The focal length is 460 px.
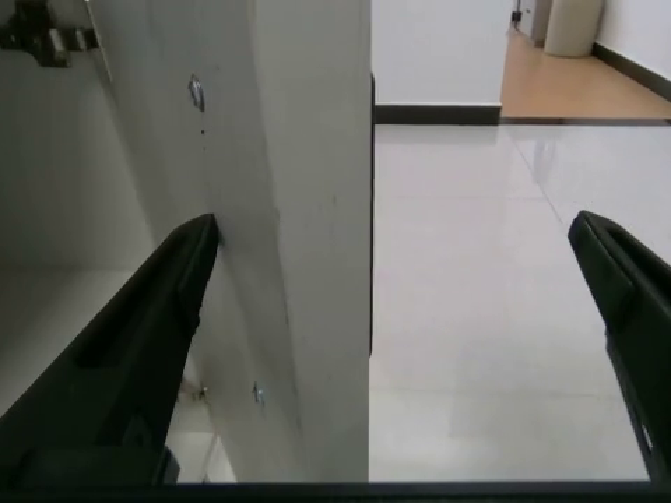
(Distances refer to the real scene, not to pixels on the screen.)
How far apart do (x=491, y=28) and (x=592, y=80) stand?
876mm

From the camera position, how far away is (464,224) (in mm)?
1173

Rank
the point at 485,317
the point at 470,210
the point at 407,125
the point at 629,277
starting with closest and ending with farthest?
1. the point at 629,277
2. the point at 485,317
3. the point at 470,210
4. the point at 407,125

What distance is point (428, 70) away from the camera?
1831 millimetres

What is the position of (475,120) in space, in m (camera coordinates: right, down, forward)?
(0.591, -0.551, 1.886)

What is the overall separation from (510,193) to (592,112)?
89.7 centimetres

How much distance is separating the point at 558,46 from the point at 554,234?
2155 millimetres

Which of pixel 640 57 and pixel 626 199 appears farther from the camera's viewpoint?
pixel 640 57

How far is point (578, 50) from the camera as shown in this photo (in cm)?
267.6

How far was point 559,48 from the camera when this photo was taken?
106.35 inches

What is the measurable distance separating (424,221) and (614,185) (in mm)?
639

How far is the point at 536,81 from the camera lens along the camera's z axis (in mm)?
2260

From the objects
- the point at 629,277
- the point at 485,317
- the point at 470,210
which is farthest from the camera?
the point at 470,210

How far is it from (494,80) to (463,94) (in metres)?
0.13

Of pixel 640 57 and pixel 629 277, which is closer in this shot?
pixel 629 277

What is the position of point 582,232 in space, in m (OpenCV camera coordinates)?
(0.062, -0.005, 0.111)

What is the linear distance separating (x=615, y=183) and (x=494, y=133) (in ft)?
1.72

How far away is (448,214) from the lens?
1.22m

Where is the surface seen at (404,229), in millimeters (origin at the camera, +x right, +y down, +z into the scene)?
(177, -56, 1162)

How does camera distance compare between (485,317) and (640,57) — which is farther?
(640,57)

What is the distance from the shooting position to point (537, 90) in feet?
7.00

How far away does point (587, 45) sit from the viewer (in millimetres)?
2647

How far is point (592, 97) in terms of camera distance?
6.620ft
